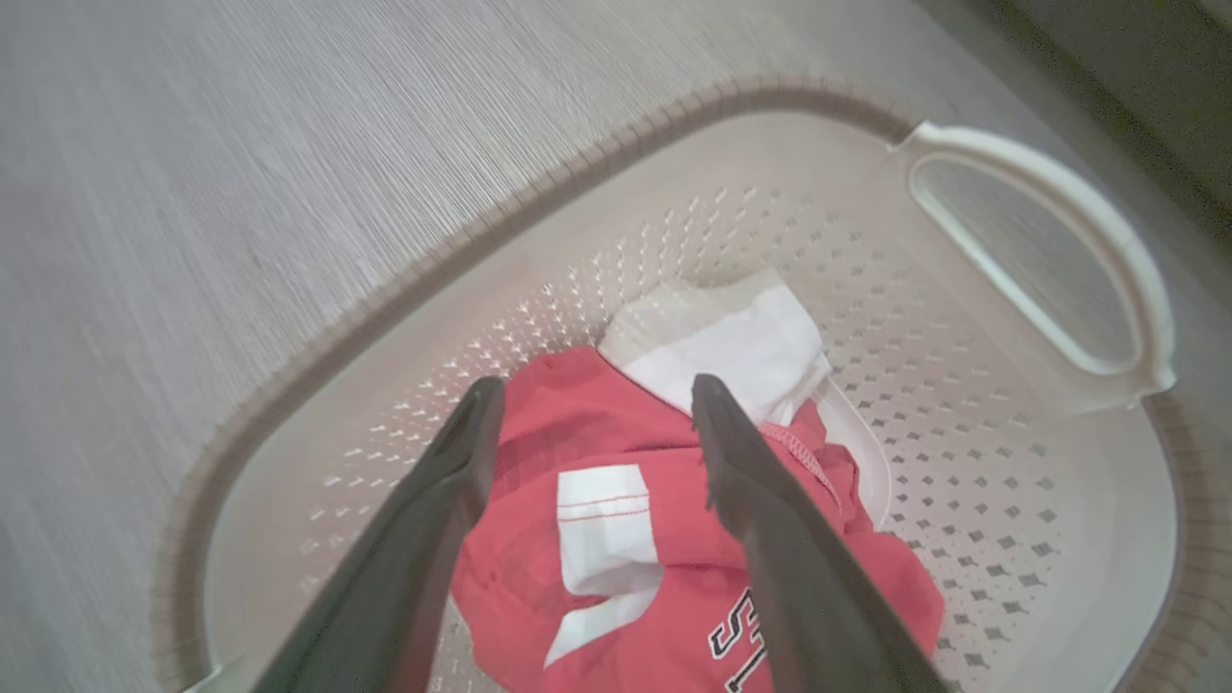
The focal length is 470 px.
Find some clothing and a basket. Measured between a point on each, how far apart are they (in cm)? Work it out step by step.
Clothing: pixel (733, 330), depth ≈ 25.1 cm
Basket: pixel (960, 261), depth ≈ 17.0 cm
Difference across the image ≈ 6.9 cm
Depth difference = 25.1 - 17.0 = 8.1 cm
Total distance = √(difference across the image² + depth difference²) = √(6.9² + 8.1²) = 10.6 cm
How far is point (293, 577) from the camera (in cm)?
16.7
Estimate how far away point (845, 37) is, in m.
0.38
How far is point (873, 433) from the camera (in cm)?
25.8
